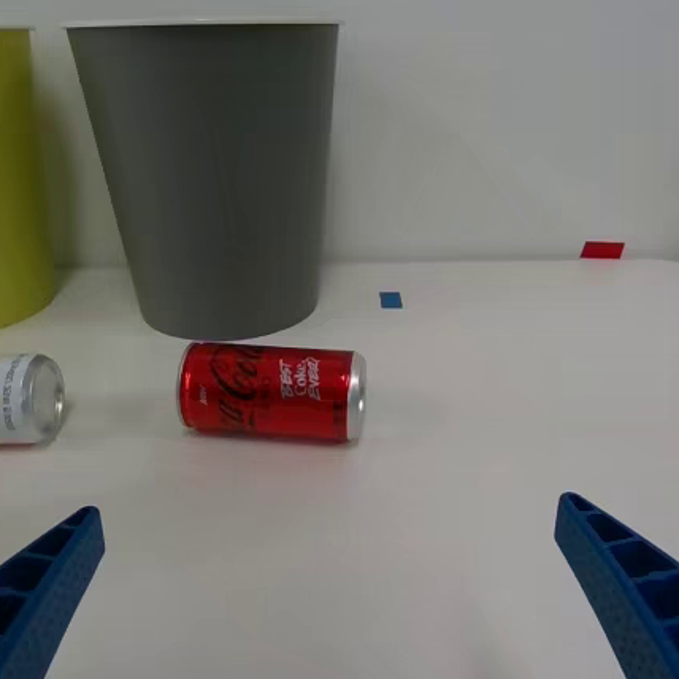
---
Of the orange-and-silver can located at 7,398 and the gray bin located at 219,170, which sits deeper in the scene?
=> the gray bin
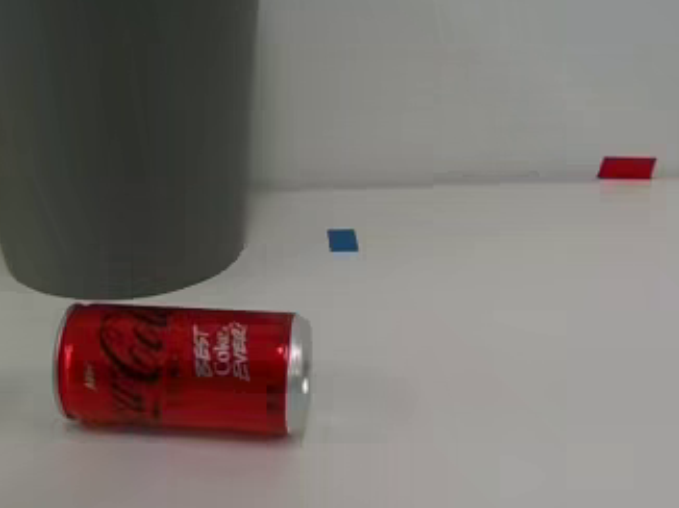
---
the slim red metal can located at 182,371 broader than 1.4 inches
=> yes
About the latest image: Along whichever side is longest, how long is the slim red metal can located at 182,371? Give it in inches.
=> 4.2 inches
